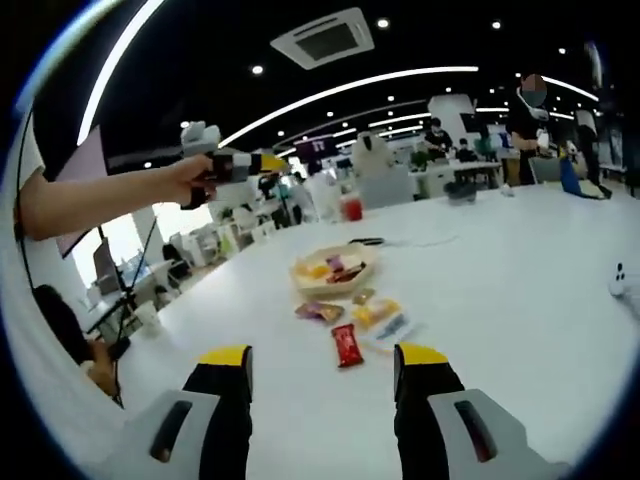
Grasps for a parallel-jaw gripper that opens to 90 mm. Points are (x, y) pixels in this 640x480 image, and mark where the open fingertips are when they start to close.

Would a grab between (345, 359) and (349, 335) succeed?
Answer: No

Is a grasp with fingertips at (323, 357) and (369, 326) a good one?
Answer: No

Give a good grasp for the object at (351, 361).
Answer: [[330, 350], [363, 339]]

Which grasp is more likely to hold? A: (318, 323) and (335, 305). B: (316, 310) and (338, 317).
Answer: A

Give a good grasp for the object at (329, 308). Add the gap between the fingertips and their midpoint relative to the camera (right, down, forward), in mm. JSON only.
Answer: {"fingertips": [[313, 327], [334, 302]], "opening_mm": 72, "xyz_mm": [0, 115, 360]}

